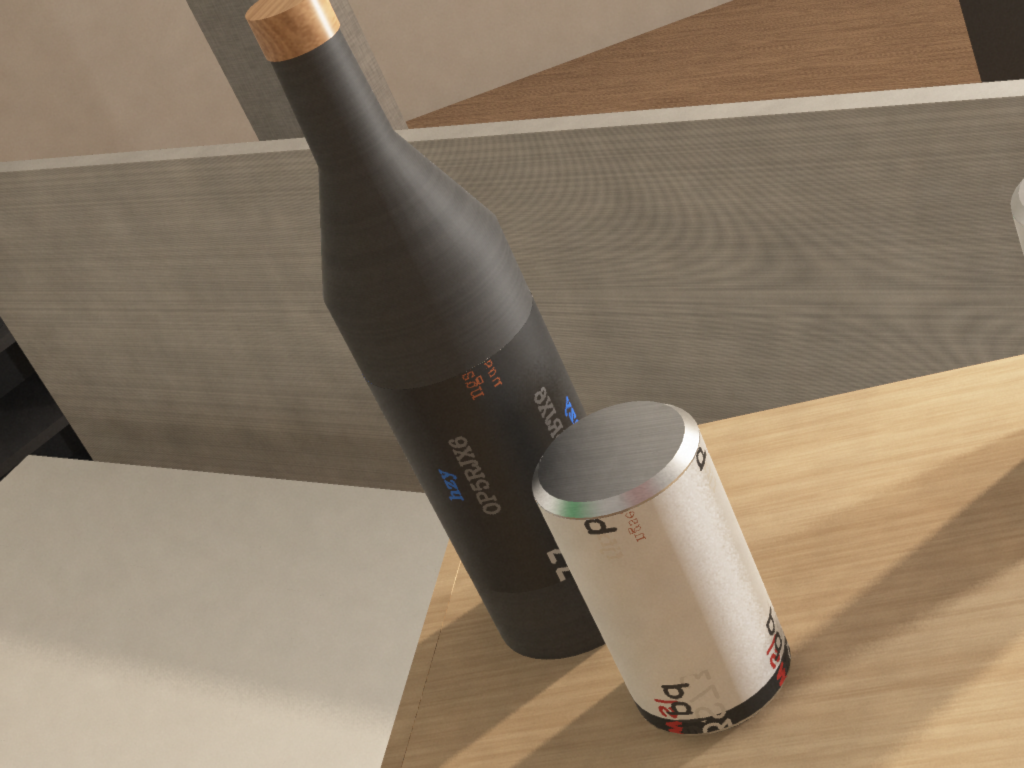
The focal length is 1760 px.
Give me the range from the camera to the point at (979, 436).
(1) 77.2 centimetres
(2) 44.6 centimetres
(1) 77.2 centimetres
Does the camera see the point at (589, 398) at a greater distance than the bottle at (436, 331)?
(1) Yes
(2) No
(1) Yes
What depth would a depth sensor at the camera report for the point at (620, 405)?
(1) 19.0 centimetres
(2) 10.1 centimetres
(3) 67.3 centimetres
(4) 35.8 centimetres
(3) 67.3 centimetres
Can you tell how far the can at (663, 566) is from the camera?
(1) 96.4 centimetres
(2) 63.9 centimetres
(2) 63.9 centimetres
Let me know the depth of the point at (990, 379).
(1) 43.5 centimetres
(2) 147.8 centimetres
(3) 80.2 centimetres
(3) 80.2 centimetres
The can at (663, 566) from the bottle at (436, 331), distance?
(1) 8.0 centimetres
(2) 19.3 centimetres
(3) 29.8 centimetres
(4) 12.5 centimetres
(4) 12.5 centimetres
